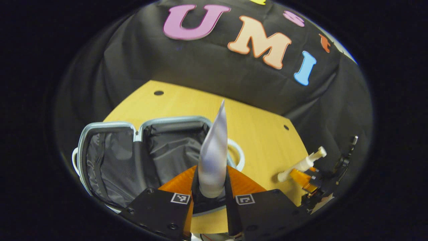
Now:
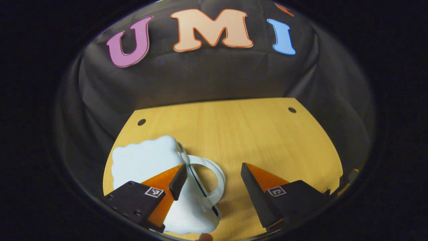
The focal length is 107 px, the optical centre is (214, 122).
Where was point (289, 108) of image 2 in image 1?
[284, 125]
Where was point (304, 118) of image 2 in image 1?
[293, 137]
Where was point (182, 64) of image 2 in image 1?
[224, 59]
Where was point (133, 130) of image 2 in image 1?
[147, 98]
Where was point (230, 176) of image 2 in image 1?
hidden
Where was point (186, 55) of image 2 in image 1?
[232, 54]
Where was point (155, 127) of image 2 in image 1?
[174, 102]
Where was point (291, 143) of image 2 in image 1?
[281, 149]
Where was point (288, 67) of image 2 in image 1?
[297, 94]
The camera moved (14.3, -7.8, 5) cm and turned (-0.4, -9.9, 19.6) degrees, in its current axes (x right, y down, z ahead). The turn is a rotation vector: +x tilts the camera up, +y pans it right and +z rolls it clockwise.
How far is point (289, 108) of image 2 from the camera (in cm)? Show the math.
Same point in image 1: (284, 125)
Lens distortion: too large to triangulate
Depth by eye ≈ 50.5 cm
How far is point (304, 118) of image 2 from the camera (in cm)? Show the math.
Same point in image 1: (293, 137)
Lens distortion: too large to triangulate
Depth by eye ≈ 43.4 cm
